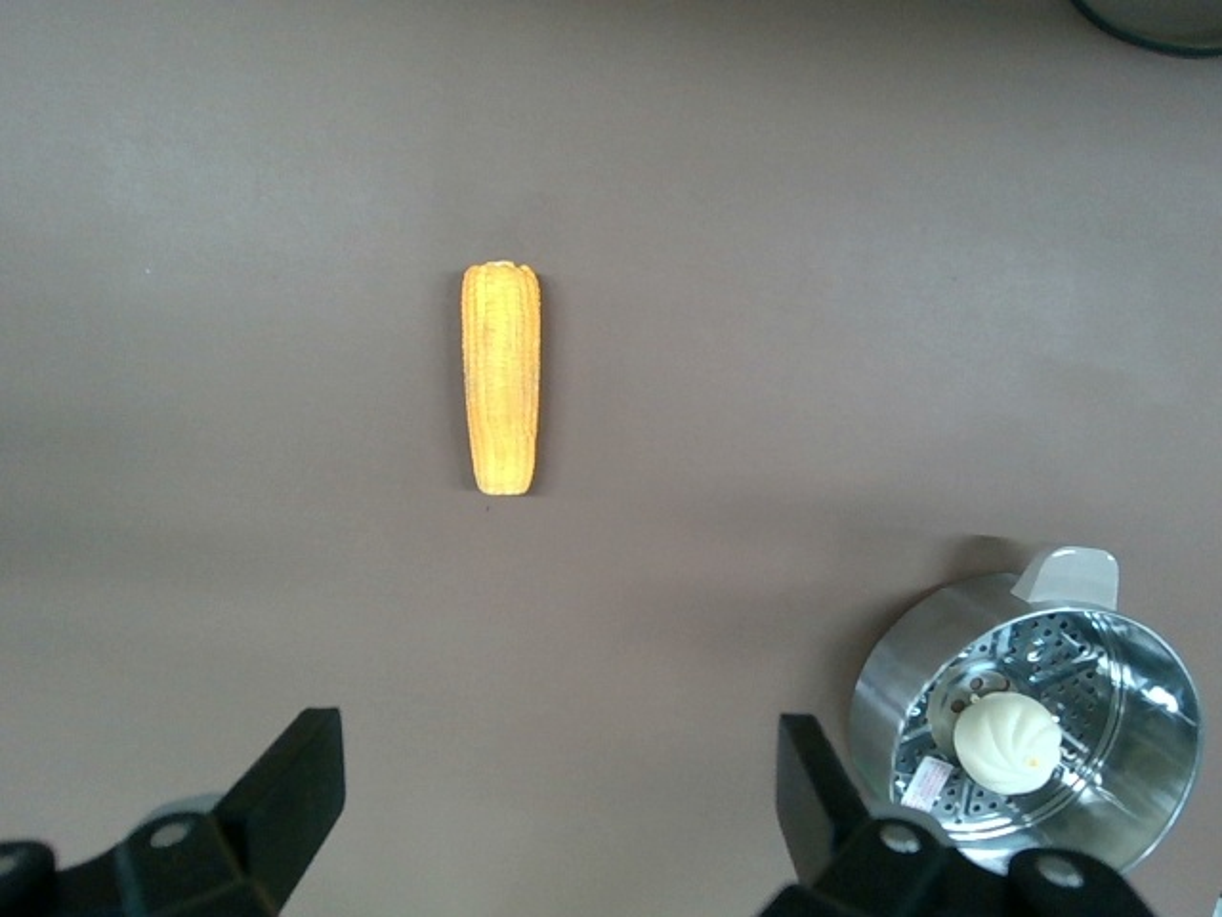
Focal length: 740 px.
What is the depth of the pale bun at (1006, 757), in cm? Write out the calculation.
True span ≈ 7.8 cm
Opposite edges: (1006, 692), (1006, 795)
Span in pixels = 795 − 692 = 103 px
Distance = focal length × true span ÷ span in pixels = 740 × 7.8 ÷ 103 = 56.0 cm
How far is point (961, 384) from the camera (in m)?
0.55
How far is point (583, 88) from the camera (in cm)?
49.0
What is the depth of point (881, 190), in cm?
51.8
